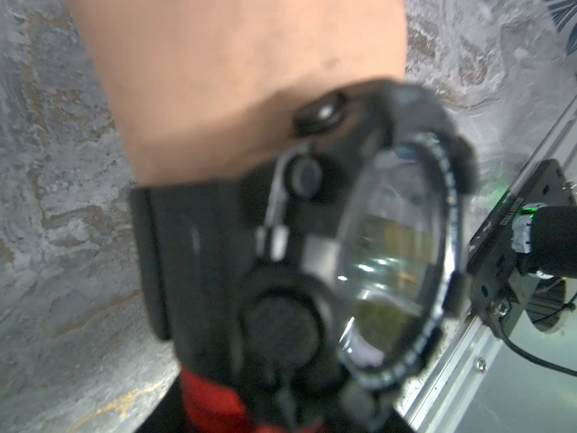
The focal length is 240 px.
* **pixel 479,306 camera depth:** 230 millimeters
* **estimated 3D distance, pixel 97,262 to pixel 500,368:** 340 millimeters
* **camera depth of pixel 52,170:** 114 millimeters
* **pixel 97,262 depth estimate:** 121 millimeters
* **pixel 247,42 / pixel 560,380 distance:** 415 millimeters
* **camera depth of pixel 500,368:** 244 millimeters
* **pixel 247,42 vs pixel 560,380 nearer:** pixel 247,42
